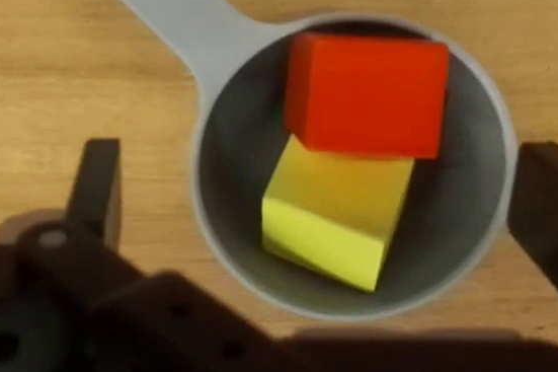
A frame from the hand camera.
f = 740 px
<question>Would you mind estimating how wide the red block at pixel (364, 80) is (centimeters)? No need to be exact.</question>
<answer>about 4 centimeters</answer>
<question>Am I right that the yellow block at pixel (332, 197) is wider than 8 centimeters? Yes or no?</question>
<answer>no</answer>
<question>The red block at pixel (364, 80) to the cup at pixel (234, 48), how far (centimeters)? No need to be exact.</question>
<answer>about 3 centimeters</answer>
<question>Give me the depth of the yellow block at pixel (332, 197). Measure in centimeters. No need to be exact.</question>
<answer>about 20 centimeters</answer>
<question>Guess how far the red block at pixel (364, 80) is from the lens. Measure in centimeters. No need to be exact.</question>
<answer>about 19 centimeters</answer>
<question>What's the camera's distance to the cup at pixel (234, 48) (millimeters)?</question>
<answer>about 189 millimeters</answer>
